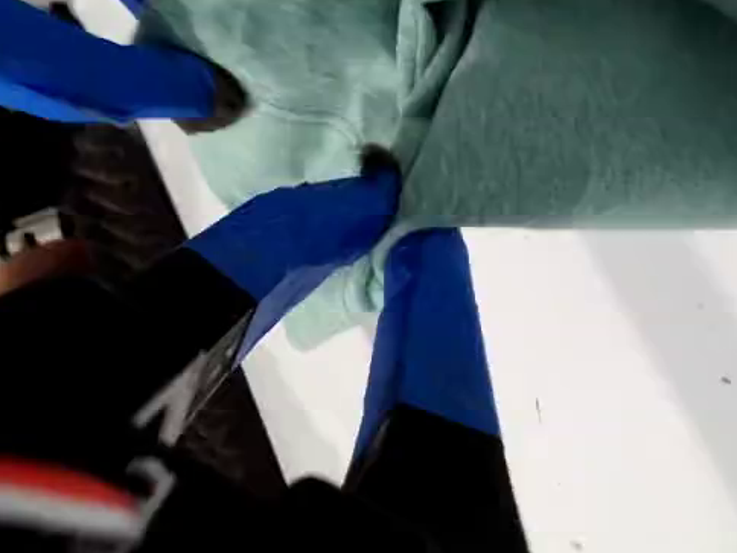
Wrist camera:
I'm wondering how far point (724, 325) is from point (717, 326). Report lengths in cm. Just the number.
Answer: 0.2
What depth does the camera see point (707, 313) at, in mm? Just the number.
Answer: 195
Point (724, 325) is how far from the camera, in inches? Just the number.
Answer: 7.6
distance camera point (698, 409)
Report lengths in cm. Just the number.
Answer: 20.8
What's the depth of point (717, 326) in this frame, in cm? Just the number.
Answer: 19.4
